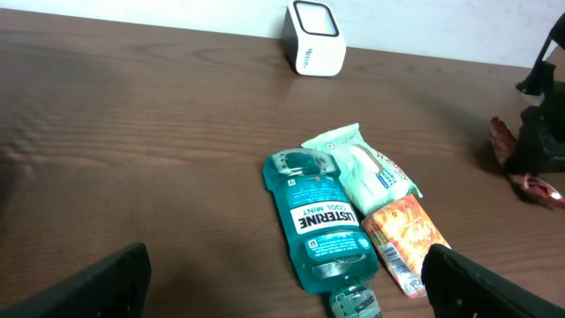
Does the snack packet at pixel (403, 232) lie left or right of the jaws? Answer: That's right.
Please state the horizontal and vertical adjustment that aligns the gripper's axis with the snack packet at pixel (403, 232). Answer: Go 3.9 in right and 3.4 in down.
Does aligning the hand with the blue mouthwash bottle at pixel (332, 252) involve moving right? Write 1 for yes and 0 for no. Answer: 1
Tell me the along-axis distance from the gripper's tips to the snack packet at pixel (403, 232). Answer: Roughly 4.6 in.
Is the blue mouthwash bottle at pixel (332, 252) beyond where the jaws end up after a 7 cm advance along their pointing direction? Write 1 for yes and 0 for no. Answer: 1
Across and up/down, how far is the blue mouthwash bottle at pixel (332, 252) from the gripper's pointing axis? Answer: Shift 1.4 in right and 3.2 in down.
